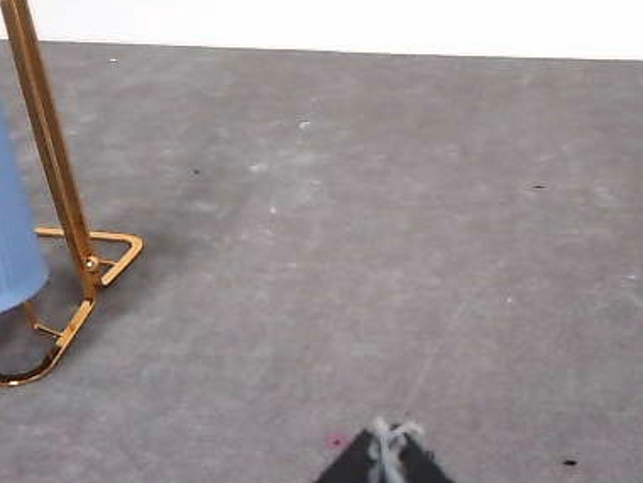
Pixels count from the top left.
please estimate depth for the spot at pixel (532, 178)
Tell me briefly.

It's roughly 49.1 cm from the lens.

Let me know the depth of the rack @ (75, 214). Tell me briefly.

That's 36.5 cm.

The spot at pixel (252, 16) is how far from the camera? Tell me briefly.

It's roughly 74.7 cm from the lens.

